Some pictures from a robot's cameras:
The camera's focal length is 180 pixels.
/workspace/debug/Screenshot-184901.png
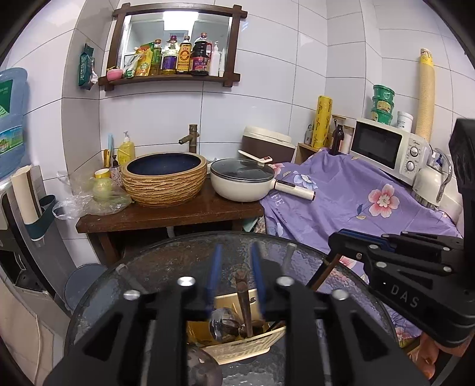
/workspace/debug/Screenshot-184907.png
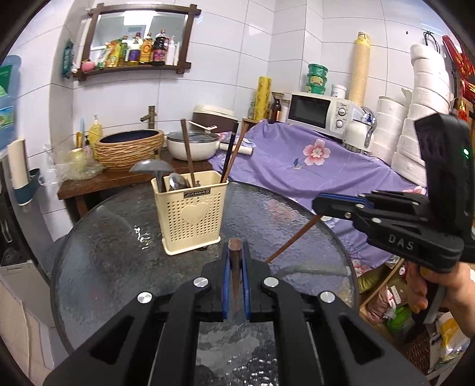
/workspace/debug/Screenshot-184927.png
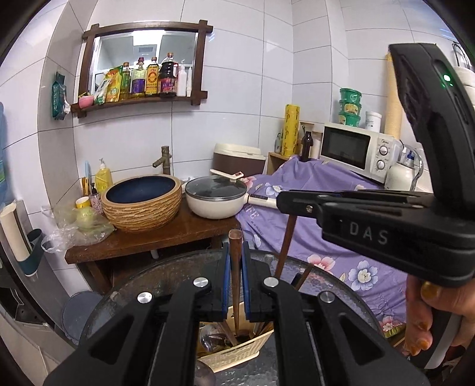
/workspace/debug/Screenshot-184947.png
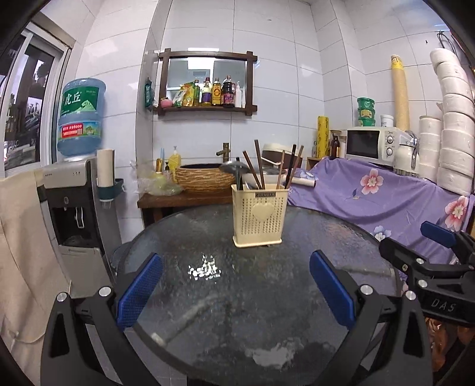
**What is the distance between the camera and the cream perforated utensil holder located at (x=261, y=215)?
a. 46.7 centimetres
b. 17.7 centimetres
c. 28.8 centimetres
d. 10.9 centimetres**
a

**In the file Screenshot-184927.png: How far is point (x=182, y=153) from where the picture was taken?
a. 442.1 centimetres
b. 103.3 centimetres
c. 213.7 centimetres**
b

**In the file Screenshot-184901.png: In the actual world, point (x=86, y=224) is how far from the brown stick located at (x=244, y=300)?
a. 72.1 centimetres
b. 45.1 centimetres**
a

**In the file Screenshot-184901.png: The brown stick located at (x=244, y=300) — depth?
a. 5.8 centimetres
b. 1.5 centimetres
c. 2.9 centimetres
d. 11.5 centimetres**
d

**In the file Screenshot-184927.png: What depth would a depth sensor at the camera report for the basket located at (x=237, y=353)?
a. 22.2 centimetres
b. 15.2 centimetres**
a

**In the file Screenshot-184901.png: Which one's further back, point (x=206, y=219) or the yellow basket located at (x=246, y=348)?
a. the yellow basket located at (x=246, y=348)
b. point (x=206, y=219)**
b

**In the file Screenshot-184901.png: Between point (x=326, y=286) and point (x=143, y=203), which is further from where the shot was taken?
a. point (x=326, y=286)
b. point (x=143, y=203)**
b

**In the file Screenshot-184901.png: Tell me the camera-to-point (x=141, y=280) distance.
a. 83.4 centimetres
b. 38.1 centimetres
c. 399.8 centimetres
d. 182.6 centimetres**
b

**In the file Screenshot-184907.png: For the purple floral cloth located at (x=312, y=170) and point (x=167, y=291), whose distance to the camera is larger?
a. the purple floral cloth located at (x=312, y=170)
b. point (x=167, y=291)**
a

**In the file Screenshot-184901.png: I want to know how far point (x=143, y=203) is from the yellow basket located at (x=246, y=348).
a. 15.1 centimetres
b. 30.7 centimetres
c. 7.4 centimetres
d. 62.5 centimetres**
d

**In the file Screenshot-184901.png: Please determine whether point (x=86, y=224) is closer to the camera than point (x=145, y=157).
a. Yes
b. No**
a

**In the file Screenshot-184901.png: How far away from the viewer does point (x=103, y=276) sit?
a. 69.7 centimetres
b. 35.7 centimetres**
b

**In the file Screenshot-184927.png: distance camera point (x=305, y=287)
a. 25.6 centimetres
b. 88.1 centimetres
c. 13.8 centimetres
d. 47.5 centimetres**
d

